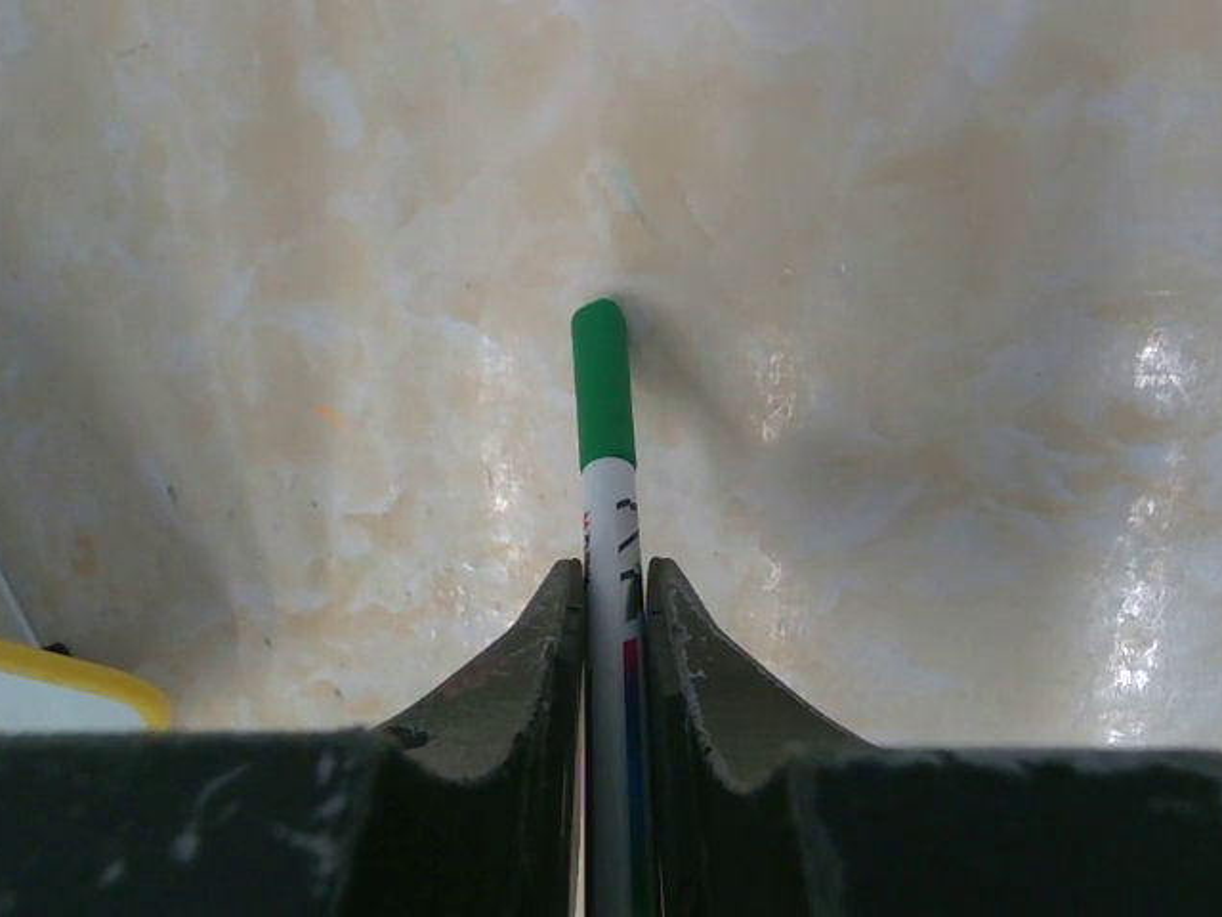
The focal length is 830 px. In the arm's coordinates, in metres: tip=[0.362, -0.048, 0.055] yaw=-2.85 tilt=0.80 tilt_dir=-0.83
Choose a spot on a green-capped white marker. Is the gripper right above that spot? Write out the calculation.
Green-capped white marker: at (604, 430)
Where the gripper would land: (699, 528)
Error right in the image ≈ -0.009 m
Error up in the image ≈ 0.025 m
Image right, in the arm's axes = (cos(yaw), sin(yaw)) = (cos(-2.85), sin(-2.85)) = (-0.958, -0.287)
Image up, in the arm's axes = (-sin(yaw), cos(yaw)) = (0.287, -0.958)
Move = error right × image right + error up × image up = -0.009 × (-0.958, -0.287) + 0.025 × (0.287, -0.958) = (0.016, -0.021) m
Goal = tip + move = (0.362, -0.048) + (0.016, -0.021) = (0.378, -0.069) m
Distance to move = √(0.016² + (-0.021)²) = 0.026 m
Lined up (within 0.02 m)? 0.026 ≥ 0.02, so no
